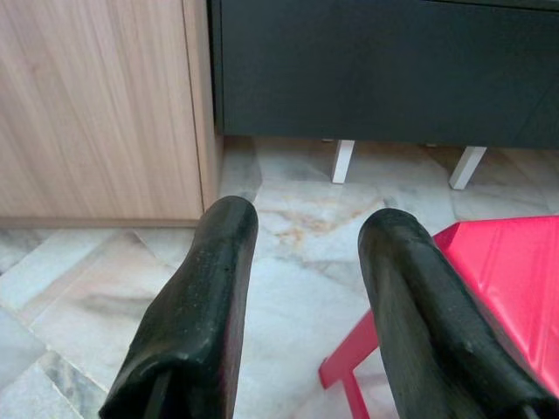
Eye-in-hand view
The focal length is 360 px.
Between the surface at (107, 244) and the surface at (138, 91), which is nearer the lens? surface at (138, 91)
Between the surface at (327, 367) and the surface at (224, 245), which is nearer the lens? surface at (224, 245)
Between the surface at (356, 28) and the surface at (192, 35), which is nearer the lens? surface at (192, 35)
In this picture, how far from the camera is the surface at (401, 185), in inches? Leave out the unit. 45
What is the direct line distance between the surface at (192, 35) and the surface at (327, 367), in inches? Leave out the unit. 24
How far is the surface at (107, 244) away from the surface at (356, 28), in inches? Leave out the unit. 29
